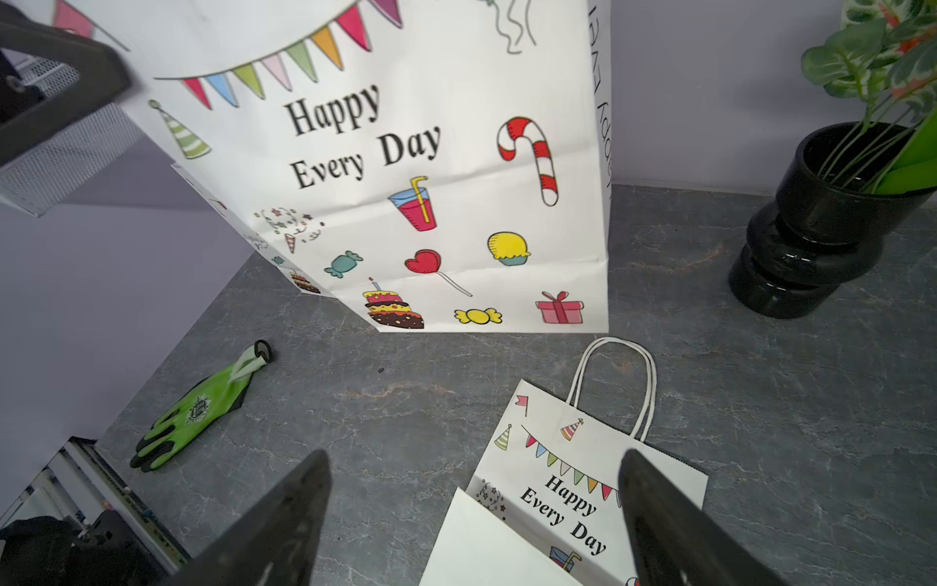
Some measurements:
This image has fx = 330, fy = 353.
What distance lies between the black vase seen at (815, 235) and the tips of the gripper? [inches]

15 inches.

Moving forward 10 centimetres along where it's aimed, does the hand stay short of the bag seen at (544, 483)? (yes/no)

Yes.

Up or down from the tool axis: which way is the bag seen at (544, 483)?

Down.

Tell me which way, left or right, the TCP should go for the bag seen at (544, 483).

Right.

